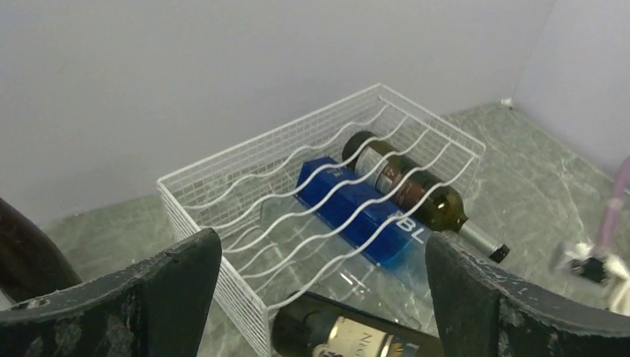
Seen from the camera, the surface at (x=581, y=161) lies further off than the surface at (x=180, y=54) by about 21.8 cm.
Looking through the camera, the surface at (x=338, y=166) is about 53.9 cm away.
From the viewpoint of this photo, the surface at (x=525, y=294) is 8.1 cm away.
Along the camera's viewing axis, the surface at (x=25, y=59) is 44.3 cm out.
